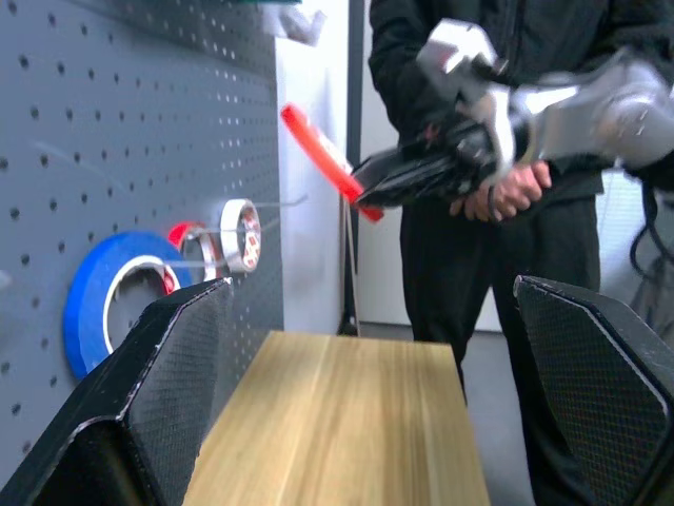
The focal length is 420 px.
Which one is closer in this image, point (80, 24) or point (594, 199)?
point (80, 24)

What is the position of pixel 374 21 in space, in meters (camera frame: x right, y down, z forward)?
(0.066, -0.400, 0.696)

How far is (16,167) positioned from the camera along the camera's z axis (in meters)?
0.203

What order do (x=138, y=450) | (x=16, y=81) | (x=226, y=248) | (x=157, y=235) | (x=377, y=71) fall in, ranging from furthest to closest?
(x=377, y=71) → (x=226, y=248) → (x=157, y=235) → (x=16, y=81) → (x=138, y=450)

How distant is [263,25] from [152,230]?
0.359m

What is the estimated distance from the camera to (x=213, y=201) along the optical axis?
16.76 inches

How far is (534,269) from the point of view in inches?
30.40

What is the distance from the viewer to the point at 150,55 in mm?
304

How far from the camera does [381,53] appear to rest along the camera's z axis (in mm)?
683

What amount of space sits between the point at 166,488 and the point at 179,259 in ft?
0.947

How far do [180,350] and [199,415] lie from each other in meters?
0.016

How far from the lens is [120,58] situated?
0.893 feet

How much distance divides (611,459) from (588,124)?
1.084 feet

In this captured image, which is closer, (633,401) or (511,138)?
(633,401)

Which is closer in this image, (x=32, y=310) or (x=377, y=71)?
(x=32, y=310)

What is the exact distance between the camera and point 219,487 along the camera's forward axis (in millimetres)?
365

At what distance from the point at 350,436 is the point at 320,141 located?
304 mm

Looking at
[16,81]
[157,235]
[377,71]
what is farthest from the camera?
[377,71]

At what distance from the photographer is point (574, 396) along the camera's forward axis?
7.8 centimetres

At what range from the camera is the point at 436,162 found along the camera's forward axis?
30.8cm

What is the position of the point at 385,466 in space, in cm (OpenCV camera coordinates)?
(4.8, 20.0, 39.3)

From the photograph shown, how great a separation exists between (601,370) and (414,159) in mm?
265

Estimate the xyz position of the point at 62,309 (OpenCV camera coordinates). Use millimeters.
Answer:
(-154, 30, 232)
